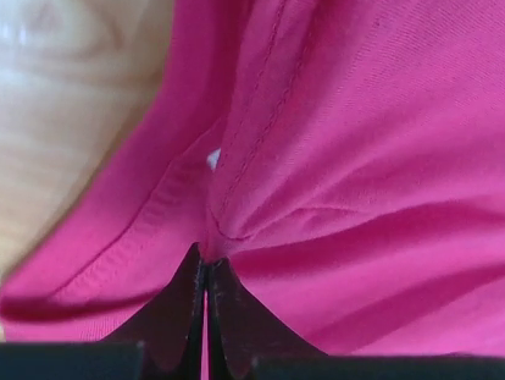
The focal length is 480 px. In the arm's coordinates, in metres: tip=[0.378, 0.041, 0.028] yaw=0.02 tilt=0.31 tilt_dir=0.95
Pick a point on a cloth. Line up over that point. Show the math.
Cloth: at (381, 60)
Where the gripper would land: (198, 229)
Error right in the picture ≈ 0.050 m
Error up in the picture ≈ 0.057 m
Picture right, in the arm's axes = (cos(yaw), sin(yaw)) = (cos(0.02), sin(0.02)) = (1.000, 0.020)
Picture up, in the arm's axes = (-sin(yaw), cos(yaw)) = (-0.020, 1.000)
Move = error right × picture right + error up × picture up = 0.050 × (1.000, 0.020) + 0.057 × (-0.020, 1.000) = (0.049, 0.058) m
Goal = tip + move = (0.378, 0.041) + (0.049, 0.058) = (0.427, 0.099) m
Length of the move = √(0.049² + 0.058²) = 0.076 m
Lined up before the move (within 0.02 m)? 0.076 ≥ 0.02, so no
